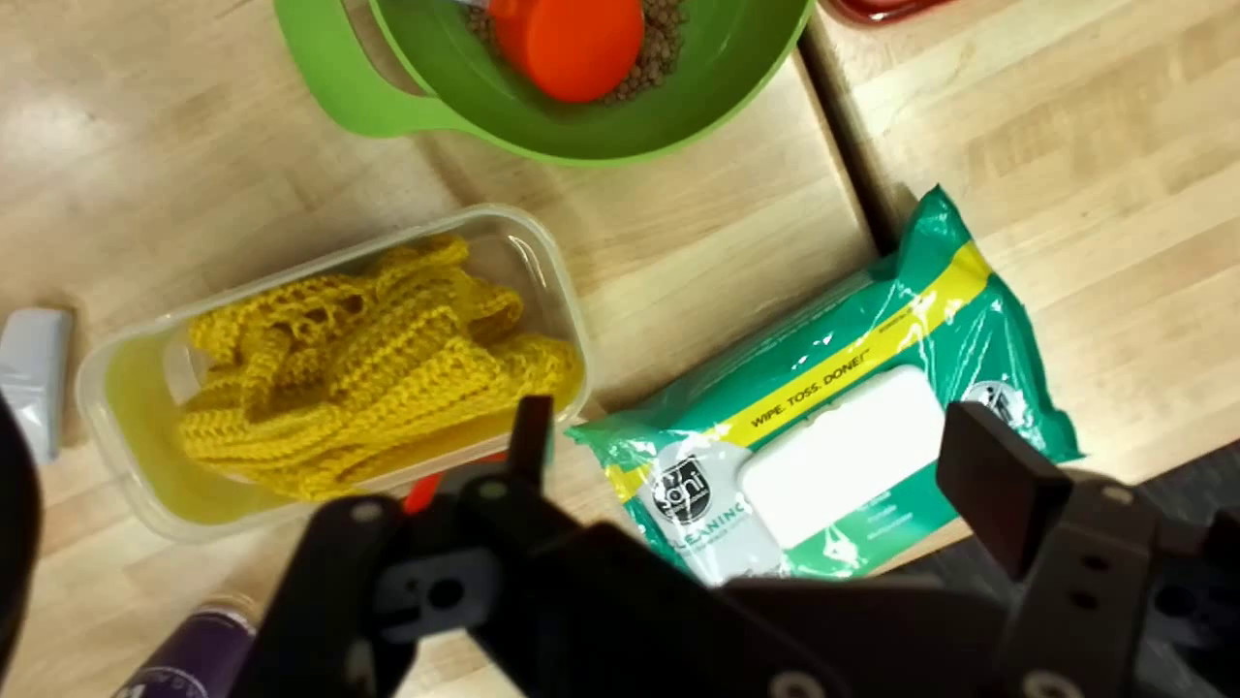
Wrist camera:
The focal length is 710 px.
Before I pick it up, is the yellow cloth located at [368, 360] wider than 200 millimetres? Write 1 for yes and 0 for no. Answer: 0
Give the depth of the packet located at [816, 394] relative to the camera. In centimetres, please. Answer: Around 35.9 centimetres.
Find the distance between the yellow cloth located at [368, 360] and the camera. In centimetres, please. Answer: Looks like 29.9 centimetres.
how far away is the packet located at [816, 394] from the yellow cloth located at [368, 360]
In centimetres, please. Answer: 21.4 centimetres or so.
